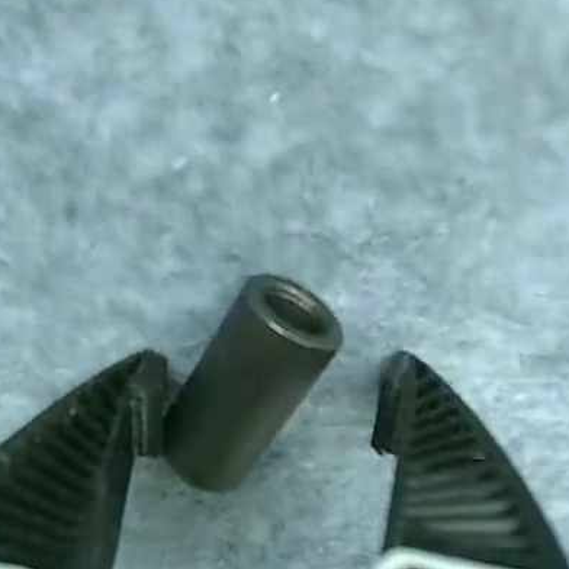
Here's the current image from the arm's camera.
Can the hand, opened 1.6 inches, get around the dark hollow sleeve? Return a boolean. true
How long is the dark hollow sleeve? Report lengths in inches. Based on the photo, the length of the dark hollow sleeve is estimated at 1.5 inches.
